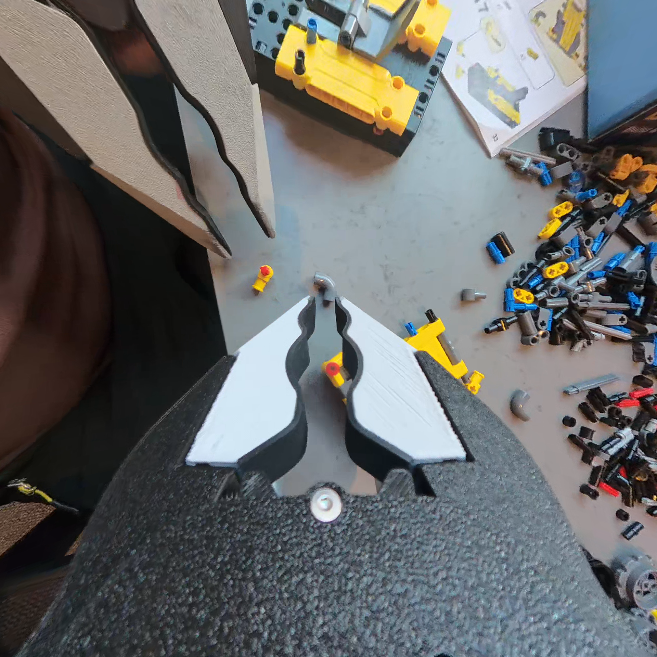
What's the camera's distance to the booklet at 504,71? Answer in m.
0.183 metres.
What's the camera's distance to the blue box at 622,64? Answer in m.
0.168 metres.
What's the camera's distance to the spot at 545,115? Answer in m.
0.189 metres.
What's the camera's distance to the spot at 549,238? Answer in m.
0.192 metres.
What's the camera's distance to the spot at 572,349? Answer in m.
0.197 metres.
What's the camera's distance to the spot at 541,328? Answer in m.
0.188 metres.
